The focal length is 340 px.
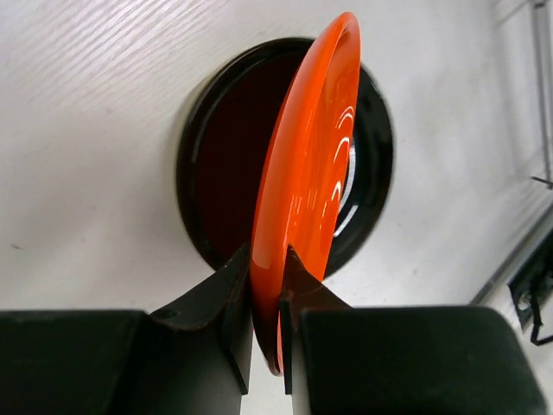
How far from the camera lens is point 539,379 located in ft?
1.776

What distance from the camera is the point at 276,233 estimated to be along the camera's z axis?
3.67 inches

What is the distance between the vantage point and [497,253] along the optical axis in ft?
1.294

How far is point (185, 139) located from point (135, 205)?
0.047 meters

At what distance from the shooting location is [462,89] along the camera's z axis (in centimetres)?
28.9

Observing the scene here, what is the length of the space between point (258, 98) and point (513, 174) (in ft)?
1.070

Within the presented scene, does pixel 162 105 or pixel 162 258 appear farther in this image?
pixel 162 258

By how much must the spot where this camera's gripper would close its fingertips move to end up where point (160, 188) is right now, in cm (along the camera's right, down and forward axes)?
(-6.1, -2.9, 4.0)

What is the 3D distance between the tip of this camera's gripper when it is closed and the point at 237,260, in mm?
33

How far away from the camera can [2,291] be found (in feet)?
0.544

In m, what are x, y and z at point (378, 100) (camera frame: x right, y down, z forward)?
(0.063, -0.070, 0.211)

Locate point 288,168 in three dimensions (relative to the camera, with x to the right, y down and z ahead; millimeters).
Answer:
(3, -12, 93)

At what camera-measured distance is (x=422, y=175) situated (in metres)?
0.292

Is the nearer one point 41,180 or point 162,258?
point 41,180

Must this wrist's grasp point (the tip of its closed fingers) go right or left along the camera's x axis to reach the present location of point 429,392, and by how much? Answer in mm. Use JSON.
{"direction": "right", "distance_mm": 19}

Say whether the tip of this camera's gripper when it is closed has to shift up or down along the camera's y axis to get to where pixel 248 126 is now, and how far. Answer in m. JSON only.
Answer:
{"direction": "up", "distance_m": 0.062}

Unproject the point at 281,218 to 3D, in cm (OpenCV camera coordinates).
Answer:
(0.1, 0.2, 9.3)

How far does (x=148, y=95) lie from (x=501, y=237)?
0.400 meters

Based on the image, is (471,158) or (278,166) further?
(471,158)

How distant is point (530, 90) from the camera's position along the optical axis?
33.7 cm

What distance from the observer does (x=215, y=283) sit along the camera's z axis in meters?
0.096

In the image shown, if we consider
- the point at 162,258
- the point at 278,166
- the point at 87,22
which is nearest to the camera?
the point at 278,166

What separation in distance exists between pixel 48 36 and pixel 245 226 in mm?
126

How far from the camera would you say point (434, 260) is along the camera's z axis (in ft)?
1.104

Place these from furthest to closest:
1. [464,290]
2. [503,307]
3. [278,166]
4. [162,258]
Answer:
[503,307] > [464,290] > [162,258] > [278,166]

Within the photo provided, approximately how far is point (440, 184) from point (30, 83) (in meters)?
0.306

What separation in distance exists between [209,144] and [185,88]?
0.118 feet
